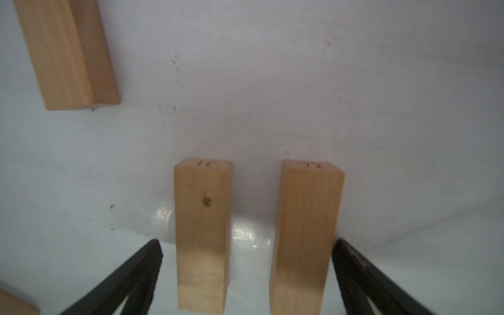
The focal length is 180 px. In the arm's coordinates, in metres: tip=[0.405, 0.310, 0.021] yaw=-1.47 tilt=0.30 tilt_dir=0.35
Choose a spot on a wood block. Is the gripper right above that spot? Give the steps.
Wood block: at (312, 182)
Where the gripper would land: (244, 242)
Error right in the picture ≈ 0.030 m
Error up in the picture ≈ 0.040 m
Picture right, in the arm's axes = (cos(yaw), sin(yaw)) = (cos(-1.47), sin(-1.47)) = (0.101, -0.995)
Picture up, in the arm's axes = (-sin(yaw), cos(yaw)) = (0.995, 0.101)
Move = error right × picture right + error up × picture up = 0.030 × (0.101, -0.995) + 0.040 × (0.995, 0.101) = (0.043, -0.026) m
New position = tip + move = (0.405, 0.310) + (0.043, -0.026) = (0.448, 0.284) m
Distance to move = √(0.043² + (-0.026)²) = 0.050 m
Lined up (within 0.02 m)? 0.050 ≥ 0.02, so no
